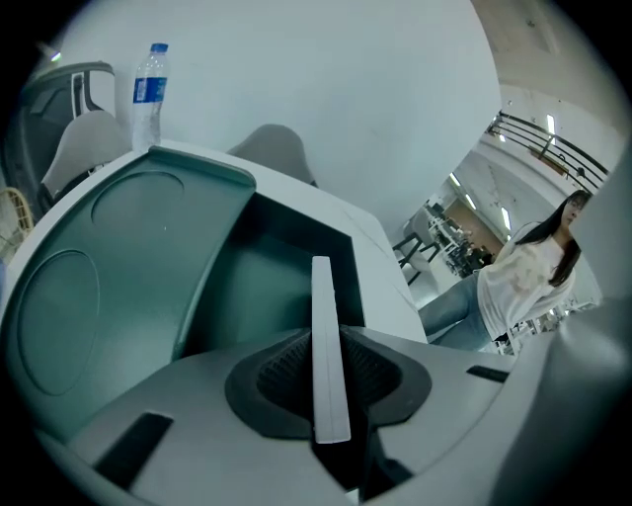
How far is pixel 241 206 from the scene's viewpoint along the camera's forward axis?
0.410ft

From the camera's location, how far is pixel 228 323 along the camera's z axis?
0.121 m

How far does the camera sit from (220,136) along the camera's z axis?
65.8 cm

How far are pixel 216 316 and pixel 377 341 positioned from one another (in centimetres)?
13.7

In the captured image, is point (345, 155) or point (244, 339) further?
point (345, 155)

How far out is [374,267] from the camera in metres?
0.287

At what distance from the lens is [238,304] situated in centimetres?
13.6

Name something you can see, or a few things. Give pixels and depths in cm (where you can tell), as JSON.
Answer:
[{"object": "flat green panel", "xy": [118, 257]}, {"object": "remote control", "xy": [323, 326], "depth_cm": 9.7}]

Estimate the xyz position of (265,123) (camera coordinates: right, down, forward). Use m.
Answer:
(-0.311, -0.729, 0.656)

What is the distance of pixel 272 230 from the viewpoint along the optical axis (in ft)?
0.630

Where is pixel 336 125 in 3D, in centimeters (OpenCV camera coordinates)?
(9.0, -73.7, 70.7)

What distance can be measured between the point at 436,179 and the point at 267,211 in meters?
1.453

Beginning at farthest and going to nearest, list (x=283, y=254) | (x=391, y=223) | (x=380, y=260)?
1. (x=391, y=223)
2. (x=380, y=260)
3. (x=283, y=254)

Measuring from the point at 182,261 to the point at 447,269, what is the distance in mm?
4318

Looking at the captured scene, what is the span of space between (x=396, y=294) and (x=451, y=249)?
4.810 m

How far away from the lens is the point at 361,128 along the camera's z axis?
72.8 centimetres

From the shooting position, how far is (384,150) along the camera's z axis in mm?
832

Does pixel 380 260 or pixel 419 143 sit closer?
pixel 380 260
